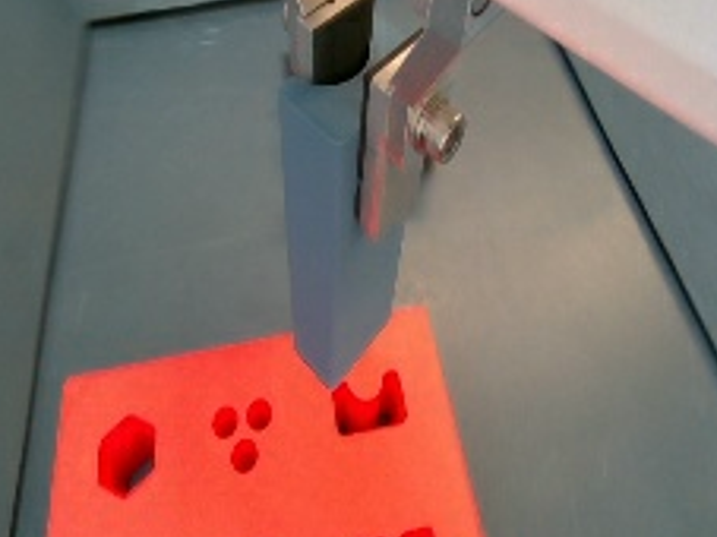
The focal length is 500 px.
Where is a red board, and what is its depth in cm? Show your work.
Location: (181, 481)
Edges: (52, 494), (472, 494)
Size in pixels = 472 - 52 = 420 px
Real size ≈ 23.2 cm
Depth = focal length * real size / size in pixels = 500 * 23.2 / 420 = 27.6 cm
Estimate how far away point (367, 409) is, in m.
0.298
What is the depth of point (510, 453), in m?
0.330
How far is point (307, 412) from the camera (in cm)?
29.2
